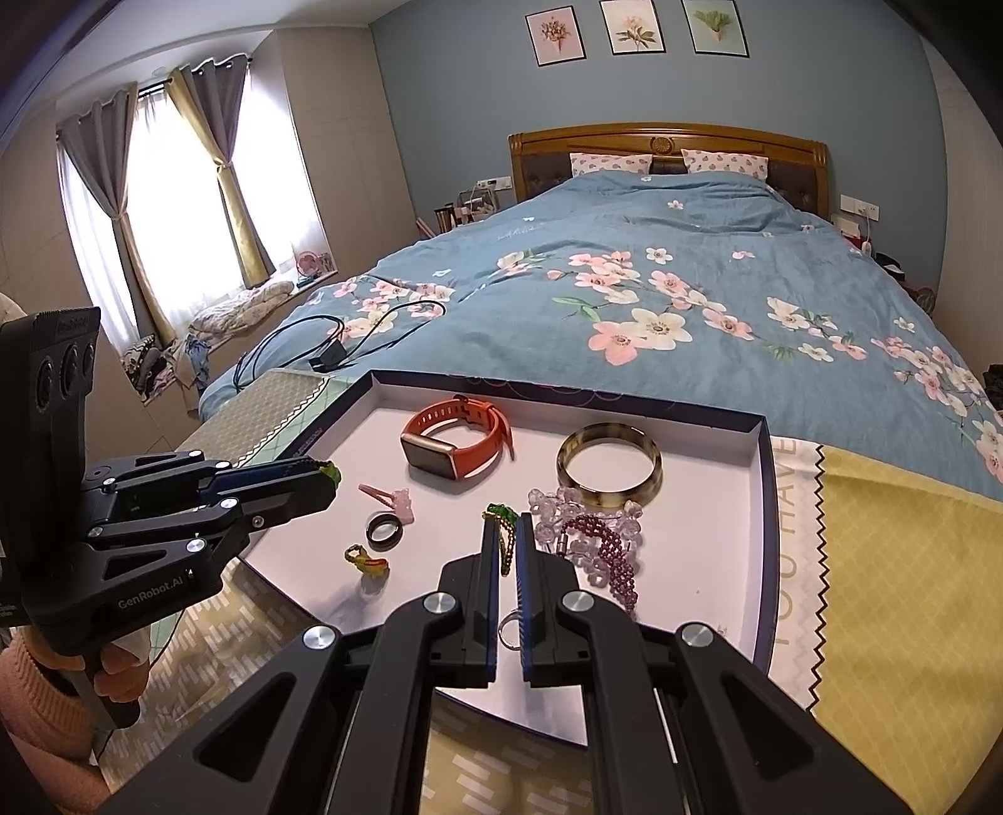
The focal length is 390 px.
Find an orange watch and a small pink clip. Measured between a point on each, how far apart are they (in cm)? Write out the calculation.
Orange watch: at (437, 456), depth ≈ 22.4 cm
Small pink clip: at (399, 502), depth ≈ 21.5 cm
Gap in the image plane ≈ 3.4 cm
Depth gap = 22.4 - 21.5 = 0.9 cm
Distance = sqrt(gap in the image plane^2 + depth gap^2) = sqrt(3.4^2 + 0.9^2) = 3.5 cm
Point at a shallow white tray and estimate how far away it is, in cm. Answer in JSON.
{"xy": [712, 541], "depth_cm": 16.9}
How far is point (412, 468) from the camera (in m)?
0.249
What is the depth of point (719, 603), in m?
0.144
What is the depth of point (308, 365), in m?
0.671
